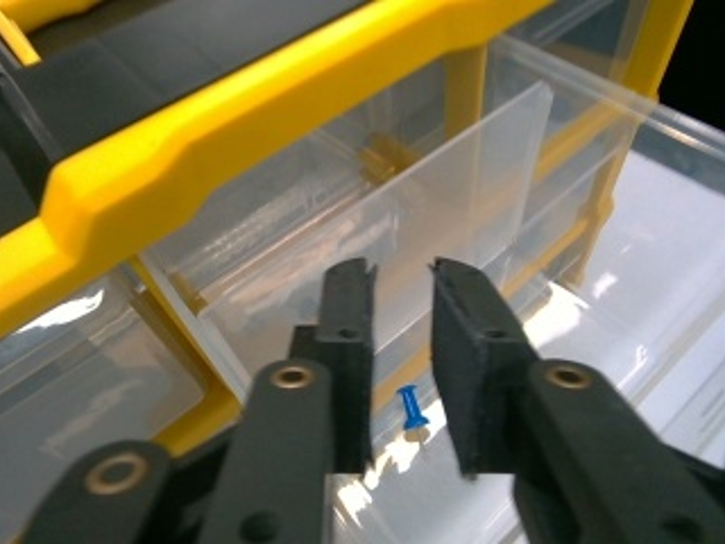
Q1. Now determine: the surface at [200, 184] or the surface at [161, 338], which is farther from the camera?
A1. The surface at [161, 338].

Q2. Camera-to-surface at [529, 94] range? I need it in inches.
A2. 5.3 in.

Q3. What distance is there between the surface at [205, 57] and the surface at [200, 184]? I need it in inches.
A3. 1.3 in.

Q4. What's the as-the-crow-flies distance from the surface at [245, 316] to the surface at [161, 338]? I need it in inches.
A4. 1.7 in.

